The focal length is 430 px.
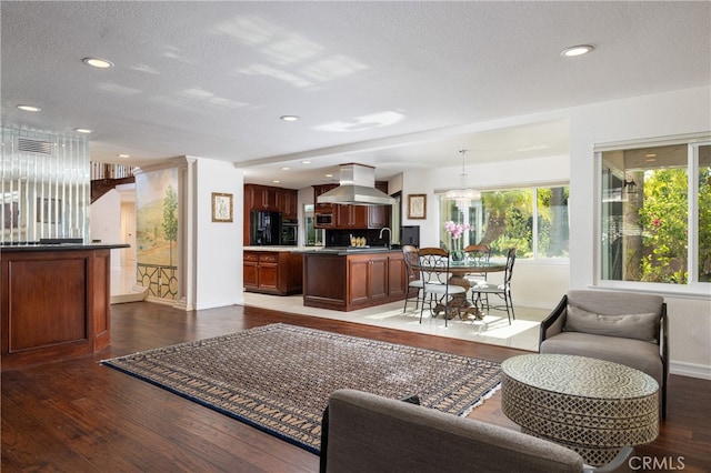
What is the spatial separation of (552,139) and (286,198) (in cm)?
674

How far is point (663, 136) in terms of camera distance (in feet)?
12.0

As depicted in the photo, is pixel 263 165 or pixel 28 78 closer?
pixel 28 78

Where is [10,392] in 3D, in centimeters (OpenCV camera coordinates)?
(-246, 111, 309)

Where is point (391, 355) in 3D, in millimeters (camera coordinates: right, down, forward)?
(332, 1099, 3980)

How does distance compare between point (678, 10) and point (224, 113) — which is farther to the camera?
point (224, 113)

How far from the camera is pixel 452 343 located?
4488 mm

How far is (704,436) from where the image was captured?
2.41m

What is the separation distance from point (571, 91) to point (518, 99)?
424 mm

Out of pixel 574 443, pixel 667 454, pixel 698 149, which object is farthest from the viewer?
pixel 698 149

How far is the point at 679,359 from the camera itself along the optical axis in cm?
357

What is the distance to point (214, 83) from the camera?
3.45 m

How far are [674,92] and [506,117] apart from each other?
1.39 meters

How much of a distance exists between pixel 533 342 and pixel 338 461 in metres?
4.00

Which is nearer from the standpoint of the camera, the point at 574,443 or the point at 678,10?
the point at 574,443

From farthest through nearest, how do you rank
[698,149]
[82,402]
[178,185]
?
[178,185] → [698,149] → [82,402]

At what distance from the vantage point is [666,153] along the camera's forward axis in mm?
3787

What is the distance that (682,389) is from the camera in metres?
3.20

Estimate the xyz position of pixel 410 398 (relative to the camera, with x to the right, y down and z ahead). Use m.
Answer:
(0.16, 0.46, 1.24)

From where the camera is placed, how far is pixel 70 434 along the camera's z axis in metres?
2.41

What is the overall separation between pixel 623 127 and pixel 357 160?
12.4ft

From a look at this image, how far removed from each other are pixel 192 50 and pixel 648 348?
11.5ft

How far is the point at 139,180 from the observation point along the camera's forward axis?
780 cm
